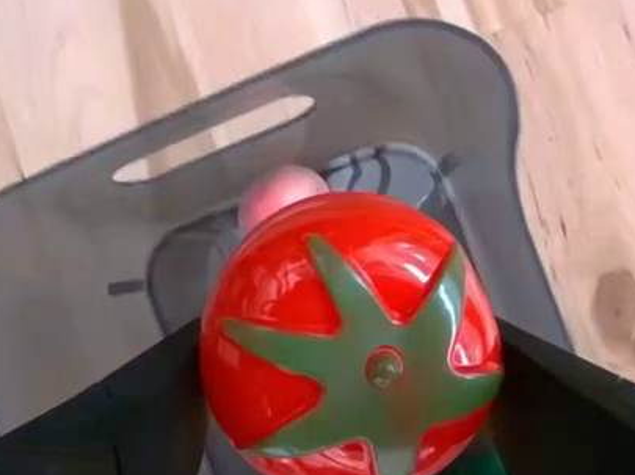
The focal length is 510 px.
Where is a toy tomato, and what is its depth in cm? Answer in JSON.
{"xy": [351, 345], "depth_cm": 7.7}
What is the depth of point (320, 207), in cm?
8.7
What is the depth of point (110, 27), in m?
0.205
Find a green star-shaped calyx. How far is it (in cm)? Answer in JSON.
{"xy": [394, 389], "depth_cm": 7.8}
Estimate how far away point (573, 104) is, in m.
0.177
